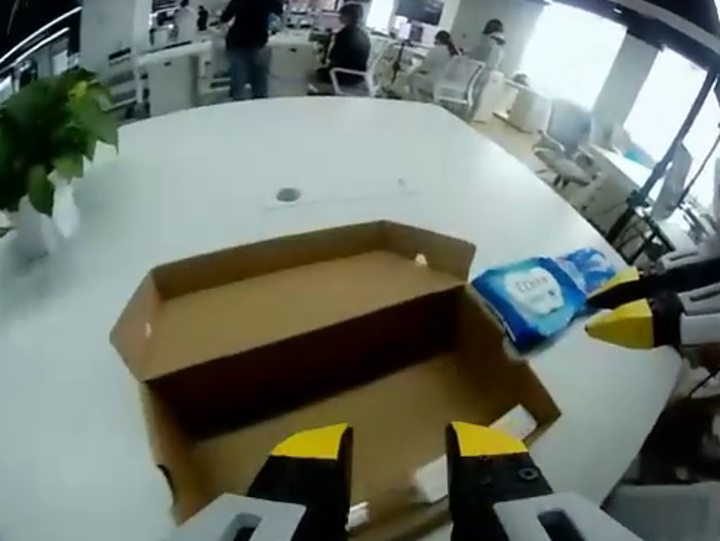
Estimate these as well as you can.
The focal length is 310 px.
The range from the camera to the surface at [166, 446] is 15 cm.
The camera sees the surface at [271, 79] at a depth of 240 cm.
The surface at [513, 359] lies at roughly 24 cm from the camera.
